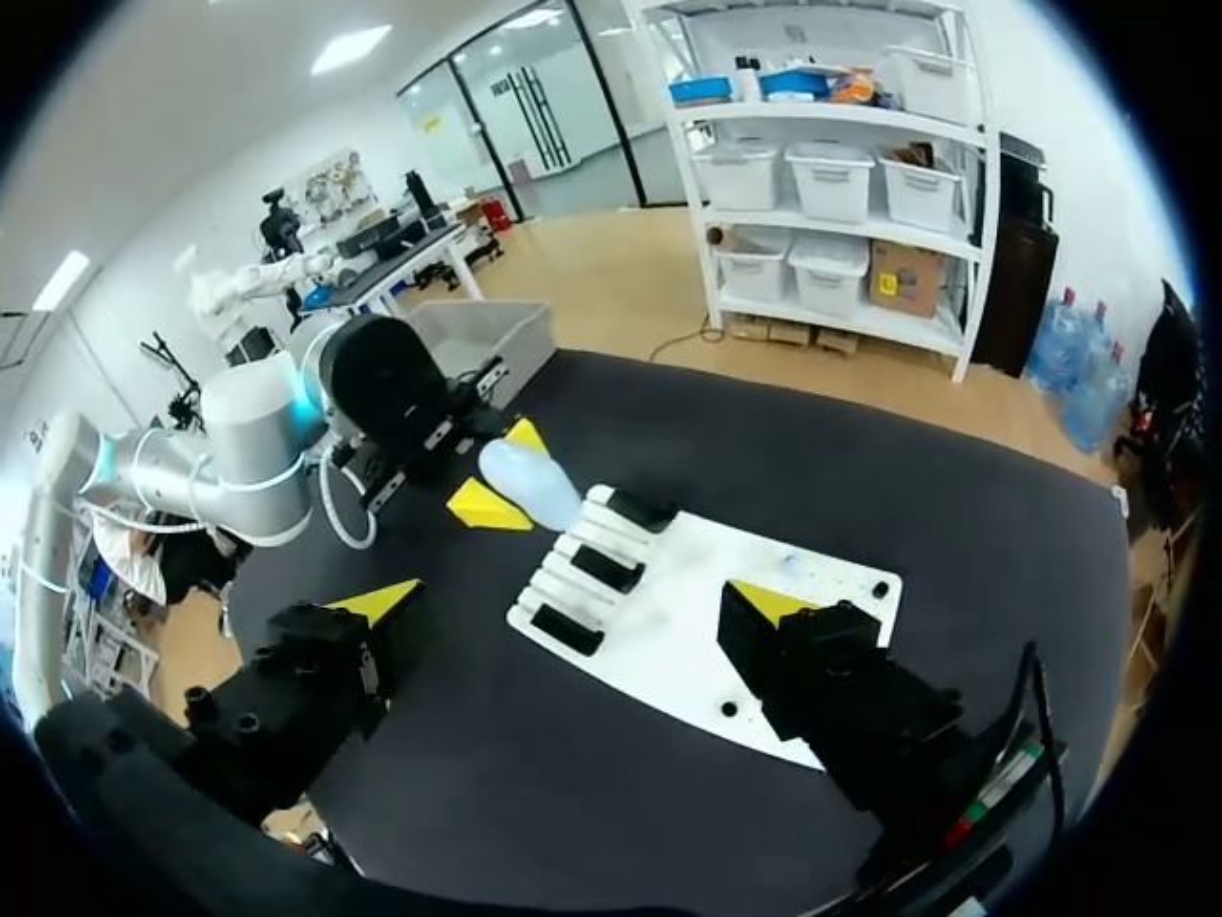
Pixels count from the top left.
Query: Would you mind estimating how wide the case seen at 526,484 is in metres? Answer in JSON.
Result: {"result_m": 0.028}
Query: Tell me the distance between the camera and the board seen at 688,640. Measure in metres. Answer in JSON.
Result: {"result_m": 0.269}
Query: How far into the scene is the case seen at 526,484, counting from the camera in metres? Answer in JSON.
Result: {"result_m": 0.182}
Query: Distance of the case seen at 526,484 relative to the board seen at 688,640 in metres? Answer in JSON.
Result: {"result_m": 0.185}
